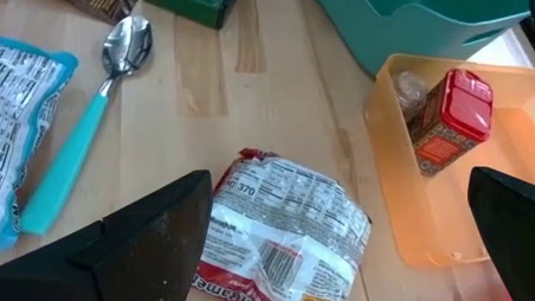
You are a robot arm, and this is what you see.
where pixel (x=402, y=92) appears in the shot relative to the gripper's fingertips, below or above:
Above.
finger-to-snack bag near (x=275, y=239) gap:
17.0 centimetres.
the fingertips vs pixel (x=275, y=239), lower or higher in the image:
Higher.
